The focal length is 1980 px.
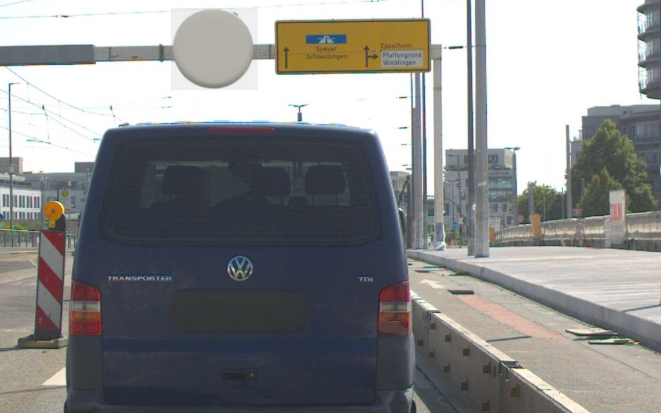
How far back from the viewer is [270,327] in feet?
32.4

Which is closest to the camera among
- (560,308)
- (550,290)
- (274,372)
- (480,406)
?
(274,372)

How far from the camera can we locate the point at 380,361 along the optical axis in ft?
32.4

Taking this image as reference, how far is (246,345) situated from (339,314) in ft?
1.60

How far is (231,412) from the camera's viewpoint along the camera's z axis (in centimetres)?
981

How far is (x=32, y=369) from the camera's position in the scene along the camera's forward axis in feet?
57.9

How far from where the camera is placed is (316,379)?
32.3ft

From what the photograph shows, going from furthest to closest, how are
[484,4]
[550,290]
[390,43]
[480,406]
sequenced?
[390,43] → [484,4] → [550,290] → [480,406]

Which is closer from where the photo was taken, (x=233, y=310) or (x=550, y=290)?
(x=233, y=310)

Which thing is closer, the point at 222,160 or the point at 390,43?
the point at 222,160

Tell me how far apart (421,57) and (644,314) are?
50.4 m

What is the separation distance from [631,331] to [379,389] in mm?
14647

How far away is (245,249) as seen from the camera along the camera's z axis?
9841 millimetres

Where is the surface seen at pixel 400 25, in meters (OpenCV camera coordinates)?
(2.60, -6.72, 74.11)

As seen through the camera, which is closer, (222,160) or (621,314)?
(222,160)

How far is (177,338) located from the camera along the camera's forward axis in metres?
9.81

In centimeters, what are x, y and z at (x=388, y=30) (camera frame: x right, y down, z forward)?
(217, -651, 7410)

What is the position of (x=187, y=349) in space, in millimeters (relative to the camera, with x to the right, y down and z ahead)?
(-709, 704, 9826)

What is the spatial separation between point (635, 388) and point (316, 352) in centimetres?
700

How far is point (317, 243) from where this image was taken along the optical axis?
389 inches

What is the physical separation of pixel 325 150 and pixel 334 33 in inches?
2538

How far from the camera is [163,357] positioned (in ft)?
32.2

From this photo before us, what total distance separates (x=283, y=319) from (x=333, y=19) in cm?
6465
